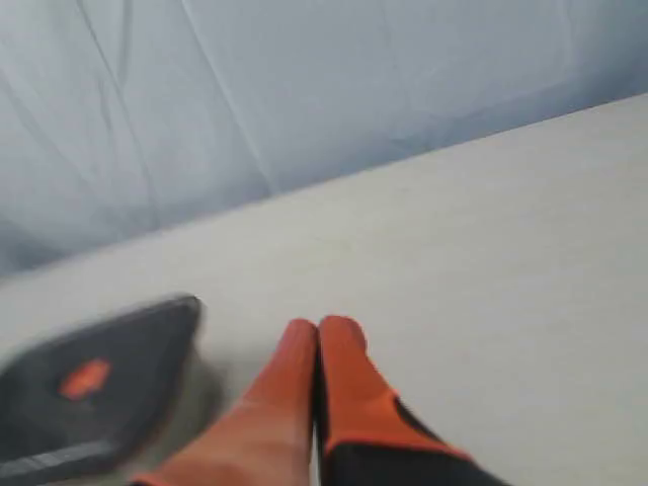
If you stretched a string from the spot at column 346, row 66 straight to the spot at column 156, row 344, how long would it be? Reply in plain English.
46.0 centimetres or so.

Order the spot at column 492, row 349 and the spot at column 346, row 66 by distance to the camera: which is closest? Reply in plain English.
Going with the spot at column 492, row 349.

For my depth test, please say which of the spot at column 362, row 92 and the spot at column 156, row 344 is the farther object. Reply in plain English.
I'd go with the spot at column 362, row 92.

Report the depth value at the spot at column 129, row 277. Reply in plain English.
I'd say 63.3 centimetres.

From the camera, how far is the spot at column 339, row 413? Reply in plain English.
About 7.7 centimetres.

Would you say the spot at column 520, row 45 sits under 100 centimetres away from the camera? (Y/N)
Y

